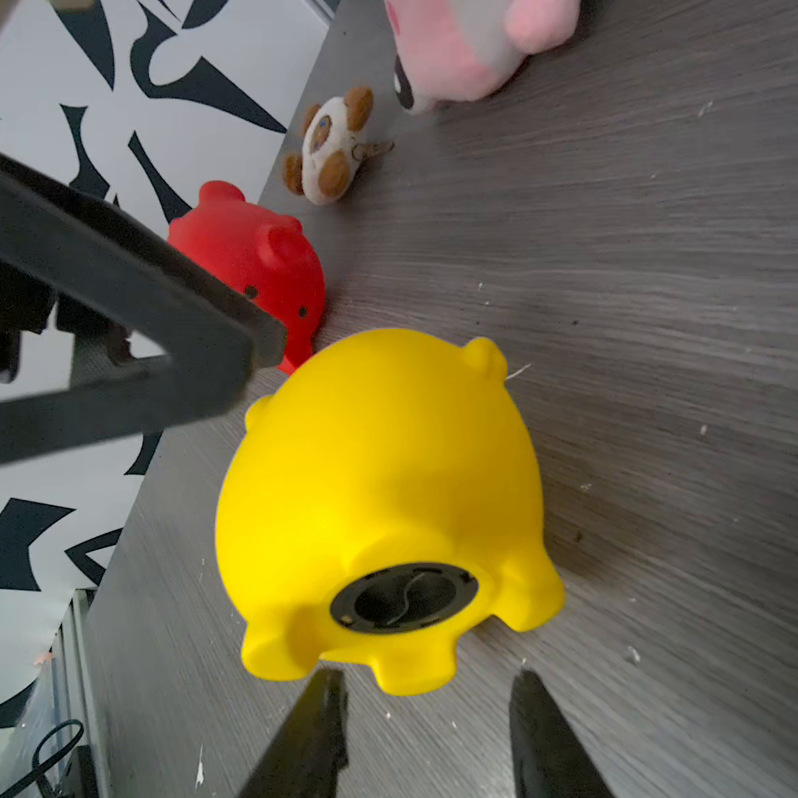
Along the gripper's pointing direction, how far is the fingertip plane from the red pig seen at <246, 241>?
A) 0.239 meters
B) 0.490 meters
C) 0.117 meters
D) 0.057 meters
A
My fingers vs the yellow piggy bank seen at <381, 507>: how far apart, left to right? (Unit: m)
0.015 meters to the left
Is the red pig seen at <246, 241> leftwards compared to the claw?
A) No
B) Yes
B
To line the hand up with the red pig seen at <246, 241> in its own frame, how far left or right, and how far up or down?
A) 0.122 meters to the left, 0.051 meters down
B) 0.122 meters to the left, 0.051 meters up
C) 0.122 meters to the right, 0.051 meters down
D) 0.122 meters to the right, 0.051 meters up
B
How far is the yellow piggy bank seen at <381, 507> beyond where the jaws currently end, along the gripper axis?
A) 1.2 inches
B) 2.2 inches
A
